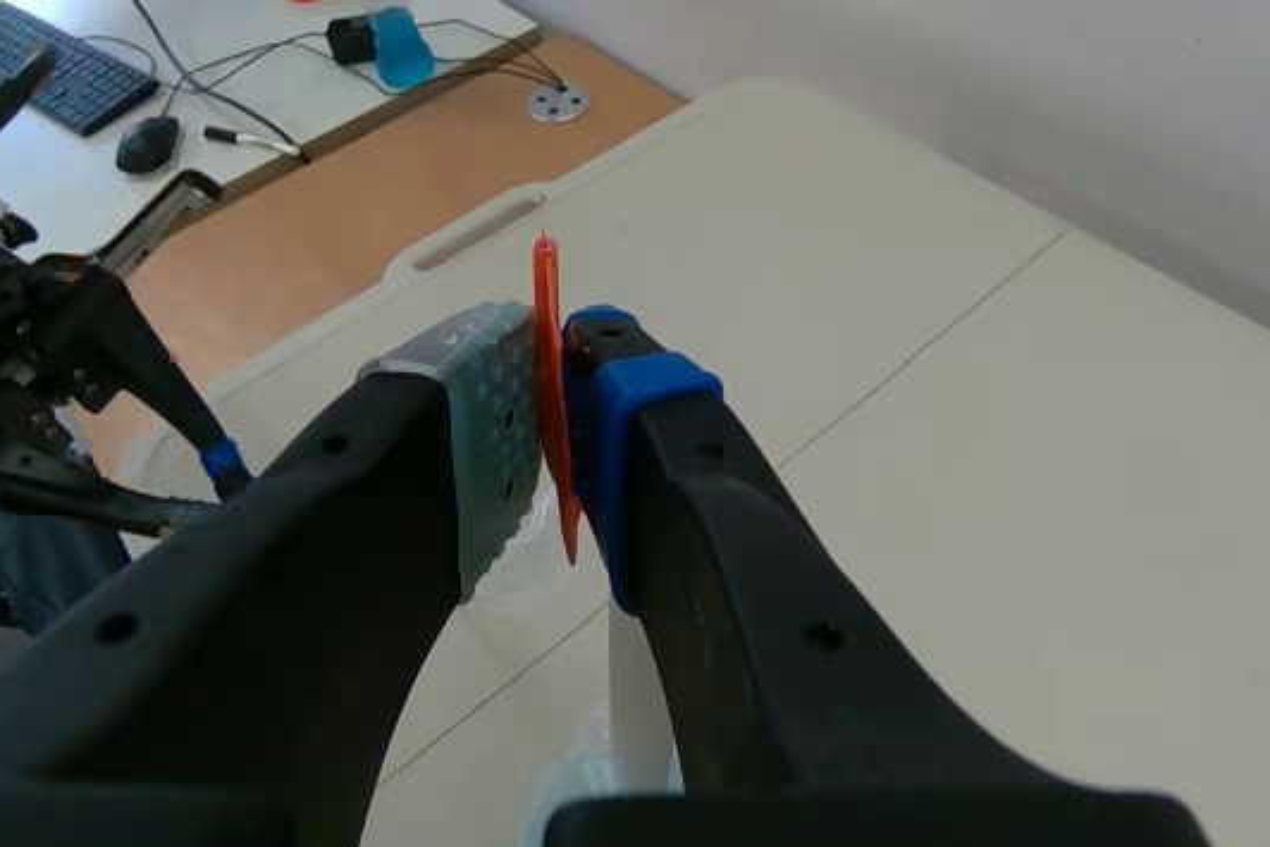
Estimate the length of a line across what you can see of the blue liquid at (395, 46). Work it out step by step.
Real size ≈ 9.3 cm
Endpoints: (379, 12), (415, 85)
Size in the image = √((415 − 379)² + (85 − 12)²) = 81 px
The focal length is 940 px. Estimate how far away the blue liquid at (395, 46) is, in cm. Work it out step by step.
Depth = focal length × real size / size in the image = 940 × 9.3 / 81 = 107.9 cm
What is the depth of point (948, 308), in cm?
54.8
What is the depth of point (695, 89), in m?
1.060
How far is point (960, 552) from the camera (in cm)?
44.8
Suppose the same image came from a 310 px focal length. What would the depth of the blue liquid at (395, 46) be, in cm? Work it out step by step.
Depth = focal length × real size / size in the image = 310 × 9.3 / 81 = 35.6 cm
